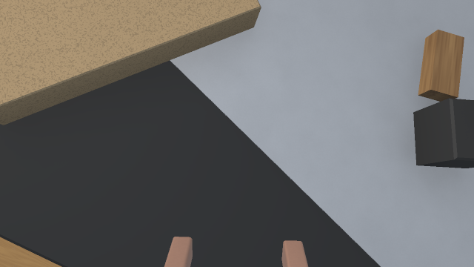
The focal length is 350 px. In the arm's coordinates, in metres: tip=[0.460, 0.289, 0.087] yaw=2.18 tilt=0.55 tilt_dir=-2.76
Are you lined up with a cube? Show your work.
Cube: at (445, 134)
Going straight down, the gripper lands at: (221, 233)
Error right in the image ≈ 0.141 m
Error up in the image ≈ 0.069 m
Image right, in the arm's axes = (cos(yaw), sin(yaw)) = (cos(2.18), sin(2.18)) = (-0.572, 0.820)
Image up, in the arm's axes = (-sin(yaw), cos(yaw)) = (-0.820, -0.572)
Move = error right × image right + error up × image up = 0.141 × (-0.572, 0.820) + 0.069 × (-0.820, -0.572) = (-0.137, 0.076) m
New position = tip + move = (0.460, 0.289) + (-0.137, 0.076) = (0.323, 0.365) m
Distance to move = √((-0.137)² + 0.076²) = 0.157 m
Lined up (within 0.02 m)? 0.157 ≥ 0.02, so no
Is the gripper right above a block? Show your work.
Block: at (441, 66)
Going straight down, the gripper lands at: (221, 233)
Error right in the image ≈ 0.158 m
Error up in the image ≈ 0.125 m
Image right, in the arm's axes = (cos(yaw), sin(yaw)) = (cos(2.18), sin(2.18)) = (-0.572, 0.820)
Image up, in the arm's axes = (-sin(yaw), cos(yaw)) = (-0.820, -0.572)
Move = error right × image right + error up × image up = 0.158 × (-0.572, 0.820) + 0.125 × (-0.820, -0.572) = (-0.193, 0.058) m
New position = tip + move = (0.460, 0.289) + (-0.193, 0.058) = (0.267, 0.347) m
Distance to move = √((-0.193)² + 0.058²) = 0.202 m
Lined up (within 0.02 m)? 0.202 ≥ 0.02, so no
